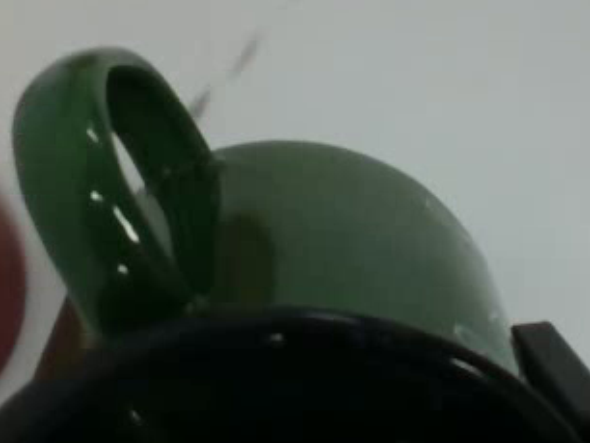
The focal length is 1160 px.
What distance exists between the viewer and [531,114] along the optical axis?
1.062 ft

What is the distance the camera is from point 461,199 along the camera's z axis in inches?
12.79

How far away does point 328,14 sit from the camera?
339mm

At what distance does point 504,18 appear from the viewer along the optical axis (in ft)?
1.081

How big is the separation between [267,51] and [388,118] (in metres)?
0.041

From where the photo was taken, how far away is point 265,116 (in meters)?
0.339

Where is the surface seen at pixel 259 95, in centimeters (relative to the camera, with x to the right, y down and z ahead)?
(-1.0, -3.7, 34.0)

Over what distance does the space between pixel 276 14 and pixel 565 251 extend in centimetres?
10.8

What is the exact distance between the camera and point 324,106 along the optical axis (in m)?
0.336

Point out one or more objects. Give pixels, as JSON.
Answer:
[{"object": "green mug", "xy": [353, 245]}]

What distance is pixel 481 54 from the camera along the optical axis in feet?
1.080

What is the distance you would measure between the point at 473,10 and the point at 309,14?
0.155 ft

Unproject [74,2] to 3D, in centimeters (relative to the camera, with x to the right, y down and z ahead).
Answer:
(-6.5, -6.5, 35.1)

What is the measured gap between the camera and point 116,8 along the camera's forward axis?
1.145ft

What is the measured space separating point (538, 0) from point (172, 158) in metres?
0.175
